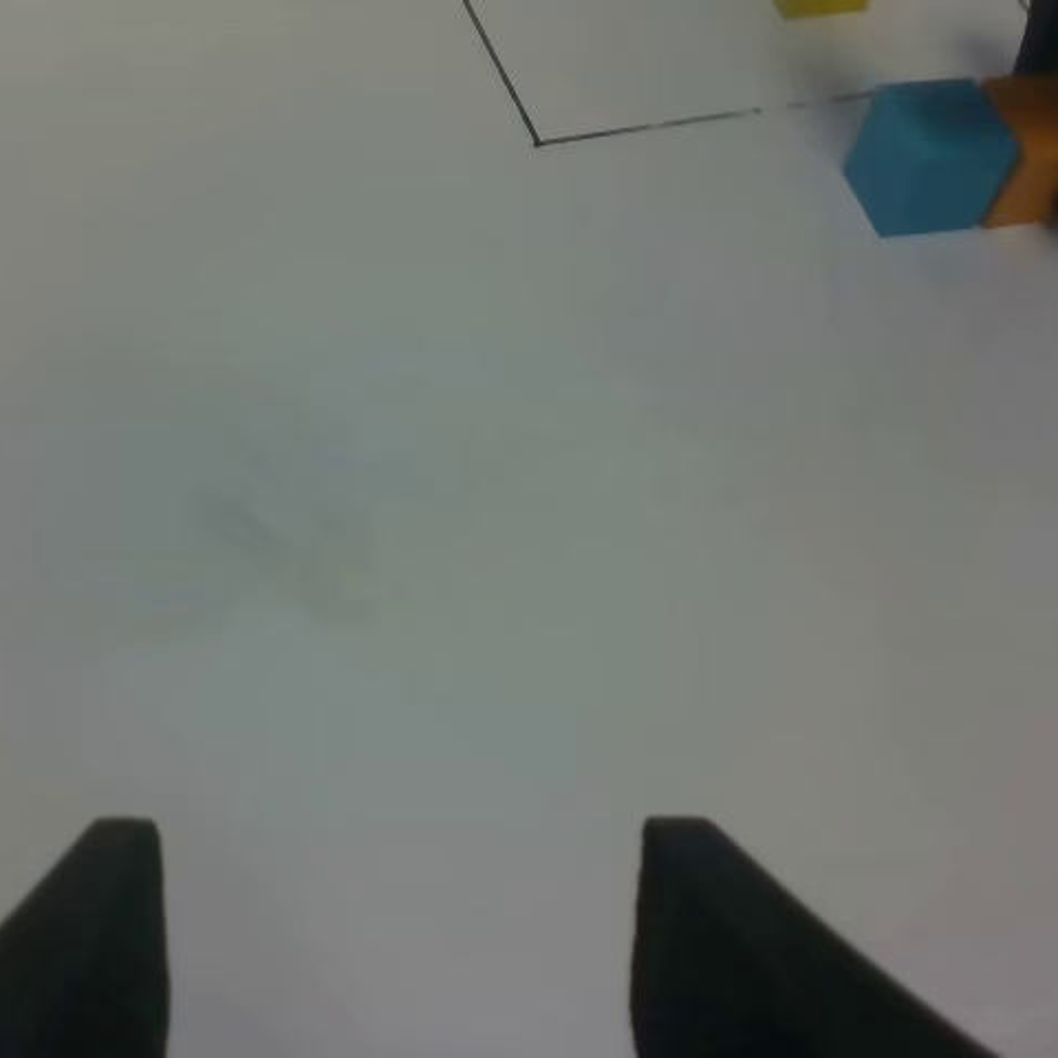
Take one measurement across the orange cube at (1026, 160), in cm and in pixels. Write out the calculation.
Actual span: about 5.3 cm
Edges: (1026, 76), (1026, 221)
Apparent span = 221 - 76 = 145 px
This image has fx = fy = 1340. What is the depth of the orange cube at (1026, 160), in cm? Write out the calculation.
Distance = focal length * actual span / apparent span = 1340 * 5.3 / 145 = 49.0 cm
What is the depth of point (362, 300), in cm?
48.2
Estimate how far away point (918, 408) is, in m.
0.46
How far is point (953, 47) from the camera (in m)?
0.57
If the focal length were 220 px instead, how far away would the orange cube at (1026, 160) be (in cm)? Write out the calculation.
Distance = focal length * actual span / apparent span = 220 * 5.3 / 145 = 8.0 cm
